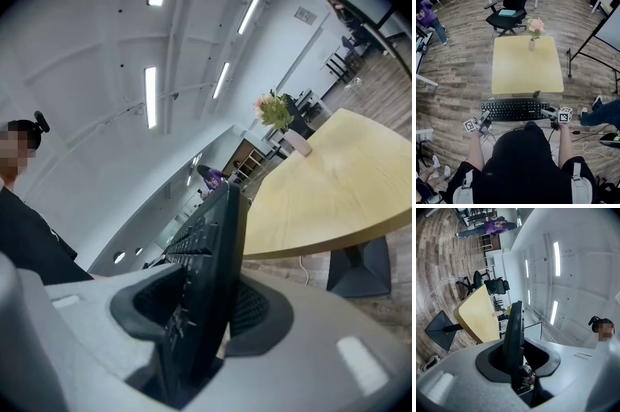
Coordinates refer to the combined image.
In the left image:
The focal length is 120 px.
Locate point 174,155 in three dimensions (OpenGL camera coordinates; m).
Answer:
(-1.059, 1.690, -3.827)

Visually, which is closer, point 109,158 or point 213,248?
point 213,248

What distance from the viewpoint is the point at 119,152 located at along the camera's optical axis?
2.748 m

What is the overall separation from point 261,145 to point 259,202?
238.51 inches

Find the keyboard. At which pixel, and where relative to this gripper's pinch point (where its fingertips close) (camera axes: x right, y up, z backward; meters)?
(206, 291), offset (0.011, -0.001, 0.038)

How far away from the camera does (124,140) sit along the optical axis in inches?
103.93

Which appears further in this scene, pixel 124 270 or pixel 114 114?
pixel 124 270

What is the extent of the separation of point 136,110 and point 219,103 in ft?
13.686

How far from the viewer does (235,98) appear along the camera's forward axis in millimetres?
4178

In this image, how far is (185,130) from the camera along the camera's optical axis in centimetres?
425.4

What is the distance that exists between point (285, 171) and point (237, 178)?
521.4 cm

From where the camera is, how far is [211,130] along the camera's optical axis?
466.5 centimetres

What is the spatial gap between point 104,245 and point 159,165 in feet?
9.171

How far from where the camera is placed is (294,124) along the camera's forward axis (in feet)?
3.586

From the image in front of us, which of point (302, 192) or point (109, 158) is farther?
point (109, 158)

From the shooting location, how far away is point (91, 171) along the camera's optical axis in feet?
7.525

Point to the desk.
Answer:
[347, 197]

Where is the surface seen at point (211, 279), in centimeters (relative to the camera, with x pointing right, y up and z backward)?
(0.3, -4.6, -6.9)

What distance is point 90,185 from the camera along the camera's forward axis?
2454 mm
